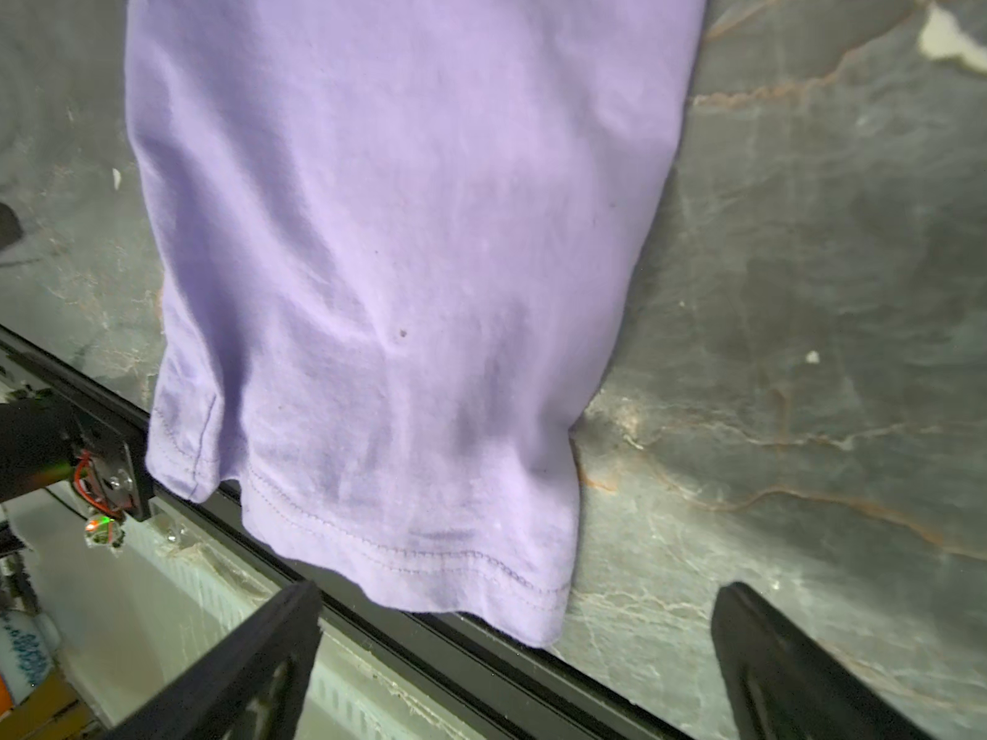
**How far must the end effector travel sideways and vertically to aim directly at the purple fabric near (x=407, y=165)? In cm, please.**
left by 3.3, up by 8.4

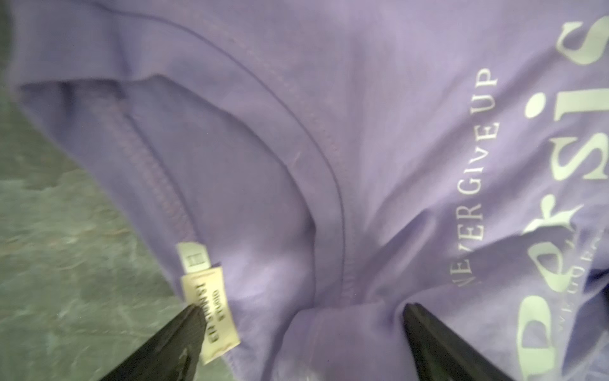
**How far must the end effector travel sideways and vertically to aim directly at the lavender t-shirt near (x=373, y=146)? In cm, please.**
right by 3.2, up by 6.2

